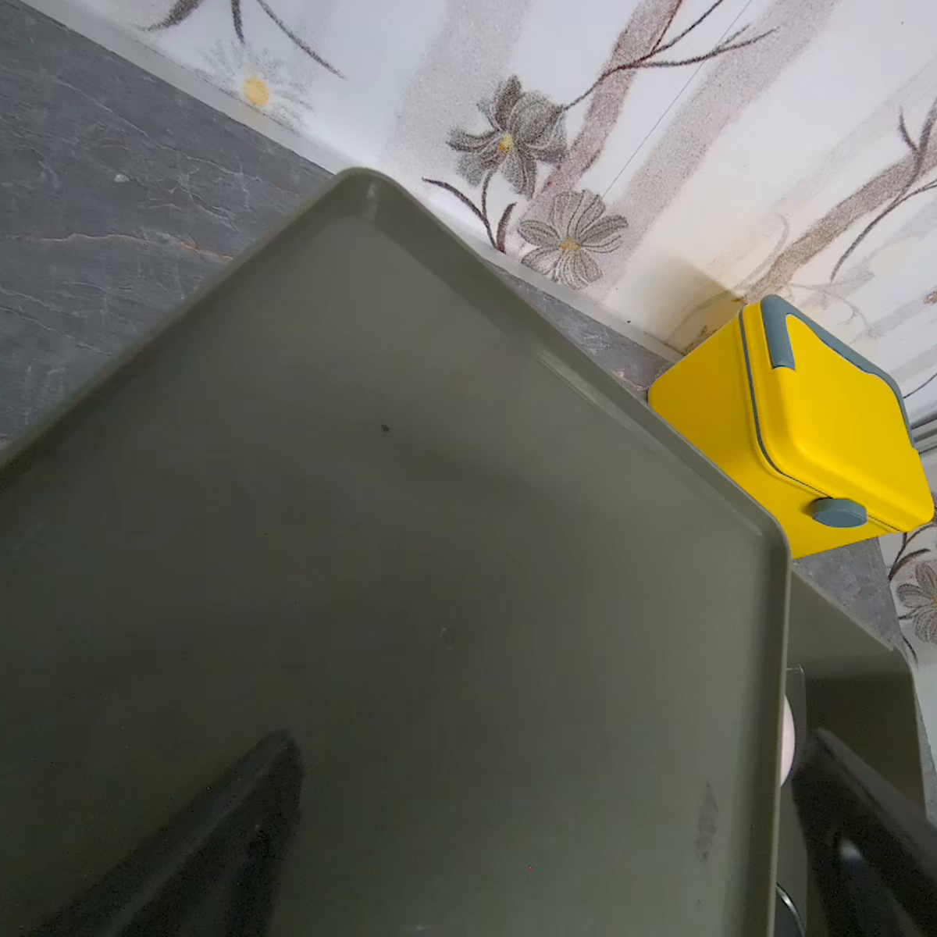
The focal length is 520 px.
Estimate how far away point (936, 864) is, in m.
0.06
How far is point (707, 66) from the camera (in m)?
0.41
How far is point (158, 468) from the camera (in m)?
0.10
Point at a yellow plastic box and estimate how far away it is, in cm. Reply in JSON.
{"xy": [783, 404], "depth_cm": 39.4}
